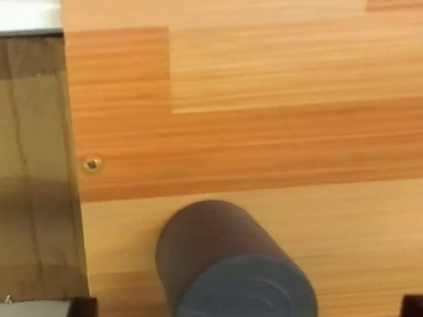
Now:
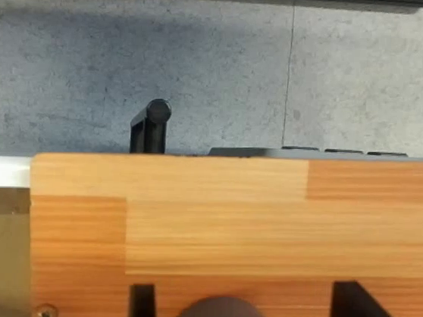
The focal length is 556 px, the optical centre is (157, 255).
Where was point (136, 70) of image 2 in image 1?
out of view
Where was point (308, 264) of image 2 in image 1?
[369, 87]
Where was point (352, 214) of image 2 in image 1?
[417, 26]
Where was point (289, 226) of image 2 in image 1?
[348, 45]
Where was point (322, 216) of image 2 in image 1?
[384, 30]
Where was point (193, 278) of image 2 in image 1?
[245, 113]
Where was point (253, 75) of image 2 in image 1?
out of view
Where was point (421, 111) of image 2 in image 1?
out of view
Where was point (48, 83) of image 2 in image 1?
out of view
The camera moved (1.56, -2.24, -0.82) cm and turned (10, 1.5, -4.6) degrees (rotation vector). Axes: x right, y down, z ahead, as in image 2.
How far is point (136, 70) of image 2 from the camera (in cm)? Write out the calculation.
Match in image 1: out of view, so can't triangulate
Depth by eye: about 75.7 cm
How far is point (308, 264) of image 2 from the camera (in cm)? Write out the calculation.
Match in image 1: (369, 87)
Lens distortion: small
Corrected for the turn = (369, 87) rotated by (-10, -1.5, 4.6) degrees = (354, 206)
Parallax in y = 206 - 264 = -58 px
Pixels from centre = 206 - 255 = -49 px
Depth = (focal length * move down - pixels from centre * move ahead) / parallax = (556 * (-2.24) - (-49) * (-0.82)) / (-58) = (-1245.44 - 40.18) / (-58) = -1285.62 / (-58) = 22.2 cm
